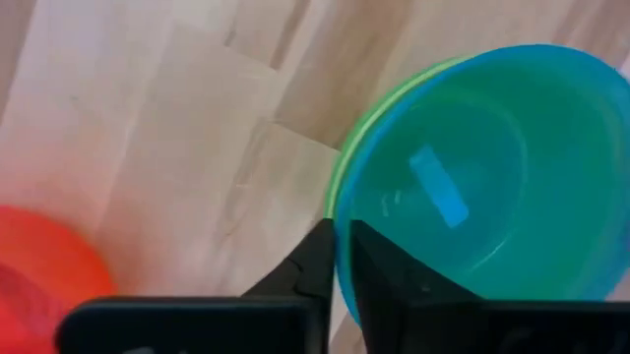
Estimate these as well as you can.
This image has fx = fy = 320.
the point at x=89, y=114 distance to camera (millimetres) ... 126
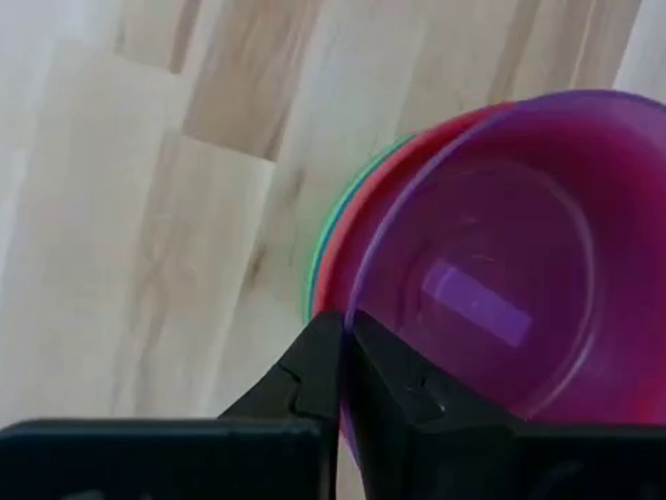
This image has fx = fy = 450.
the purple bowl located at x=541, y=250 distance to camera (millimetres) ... 145
